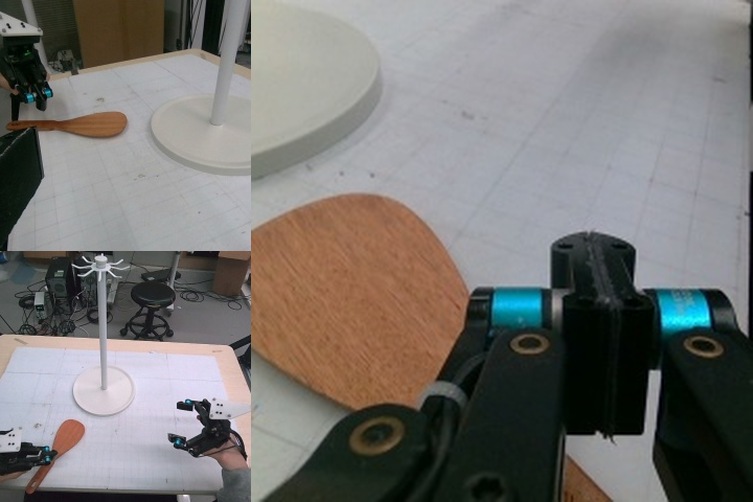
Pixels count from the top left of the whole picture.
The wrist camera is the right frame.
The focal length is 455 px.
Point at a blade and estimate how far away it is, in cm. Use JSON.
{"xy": [341, 283], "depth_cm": 16.1}
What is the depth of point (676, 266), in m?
0.196
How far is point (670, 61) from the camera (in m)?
0.356
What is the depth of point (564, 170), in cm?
23.6
